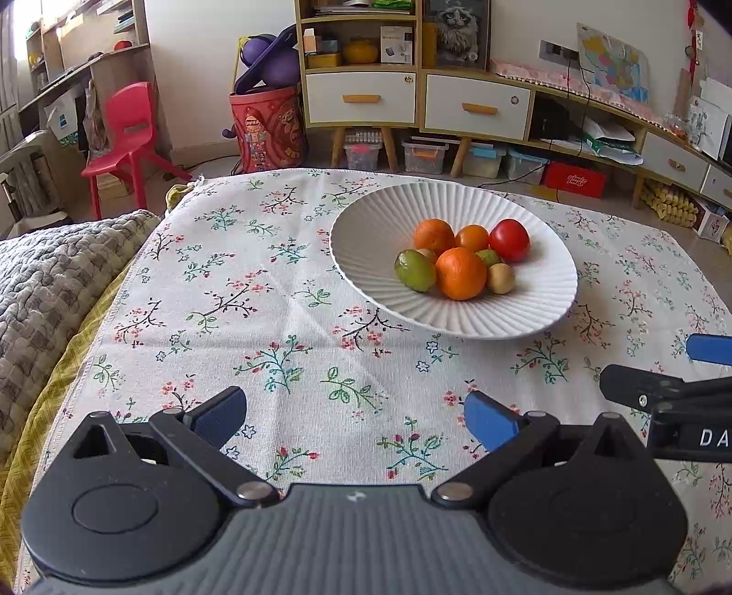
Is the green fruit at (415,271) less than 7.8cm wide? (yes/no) Yes
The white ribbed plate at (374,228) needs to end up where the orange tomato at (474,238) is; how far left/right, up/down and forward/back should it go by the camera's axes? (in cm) 8.7cm right / 1.2cm down / 2.2cm back
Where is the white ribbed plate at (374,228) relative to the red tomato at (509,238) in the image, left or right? Left
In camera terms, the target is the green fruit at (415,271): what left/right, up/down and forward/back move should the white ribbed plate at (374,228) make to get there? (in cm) 2.7cm right / 4.7cm down / 5.8cm back
